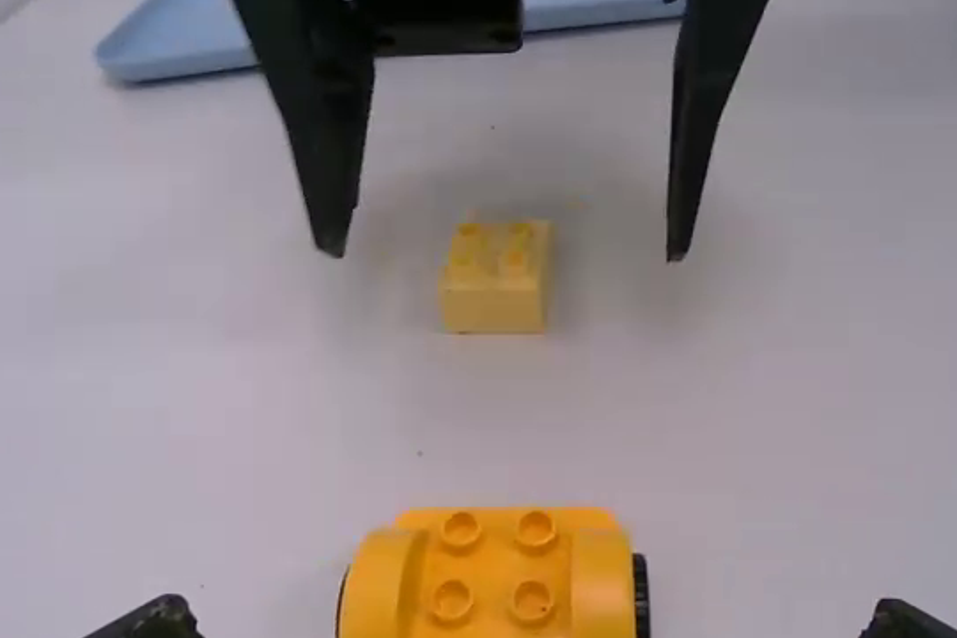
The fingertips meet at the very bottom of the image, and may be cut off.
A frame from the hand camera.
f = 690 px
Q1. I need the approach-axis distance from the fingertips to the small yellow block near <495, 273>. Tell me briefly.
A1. Still 13.5 centimeters.

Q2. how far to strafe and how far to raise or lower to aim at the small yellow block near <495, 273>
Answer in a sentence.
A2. Adjust 0.9 centimeters left and 1.0 centimeters up.

